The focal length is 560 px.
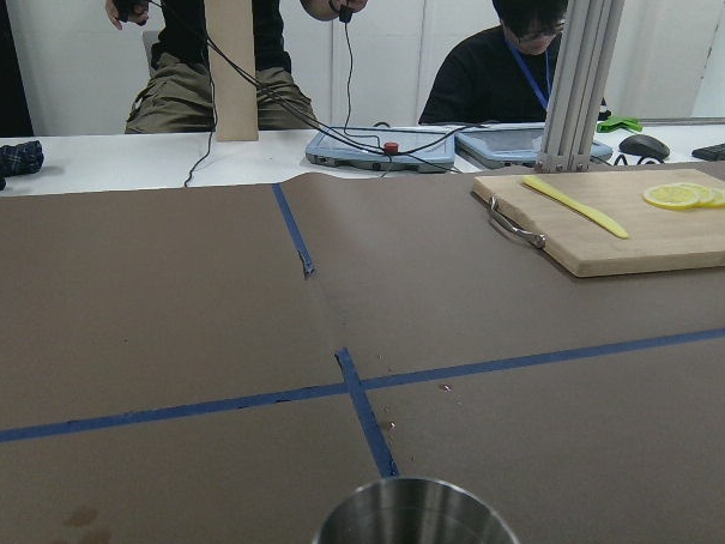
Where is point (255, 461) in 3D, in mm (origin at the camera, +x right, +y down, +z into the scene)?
(-57, 102, 298)

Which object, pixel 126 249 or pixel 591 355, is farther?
pixel 126 249

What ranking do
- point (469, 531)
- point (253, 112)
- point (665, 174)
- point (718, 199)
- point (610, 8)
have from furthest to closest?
point (253, 112) → point (665, 174) → point (610, 8) → point (718, 199) → point (469, 531)

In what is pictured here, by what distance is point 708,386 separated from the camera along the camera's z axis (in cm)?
36.9

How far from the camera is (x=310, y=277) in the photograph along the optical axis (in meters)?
0.48

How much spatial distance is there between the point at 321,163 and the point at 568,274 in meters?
0.70

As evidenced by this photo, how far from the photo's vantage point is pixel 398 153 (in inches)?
42.40

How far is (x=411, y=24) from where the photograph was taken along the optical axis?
252.8 centimetres

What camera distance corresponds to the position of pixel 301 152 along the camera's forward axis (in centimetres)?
119.6

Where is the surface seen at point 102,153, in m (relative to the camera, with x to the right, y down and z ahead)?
(-0.533, -0.242, 1.139)

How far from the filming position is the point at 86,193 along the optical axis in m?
0.64

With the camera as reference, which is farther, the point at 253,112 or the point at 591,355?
the point at 253,112

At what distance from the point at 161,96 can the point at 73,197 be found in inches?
35.45

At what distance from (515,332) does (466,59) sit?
141.2cm

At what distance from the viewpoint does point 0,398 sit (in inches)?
13.18

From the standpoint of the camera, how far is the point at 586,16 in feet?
2.20

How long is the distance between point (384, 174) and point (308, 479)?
0.82 meters

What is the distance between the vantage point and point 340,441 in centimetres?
31.4

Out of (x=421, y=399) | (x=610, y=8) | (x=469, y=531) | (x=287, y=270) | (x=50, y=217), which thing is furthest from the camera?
(x=610, y=8)

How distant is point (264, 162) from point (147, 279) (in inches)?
27.34

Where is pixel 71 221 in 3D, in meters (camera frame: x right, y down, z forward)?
(-0.300, -0.053, 0.573)

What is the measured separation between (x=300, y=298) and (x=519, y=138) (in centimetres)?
93.5

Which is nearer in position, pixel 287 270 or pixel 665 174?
pixel 287 270
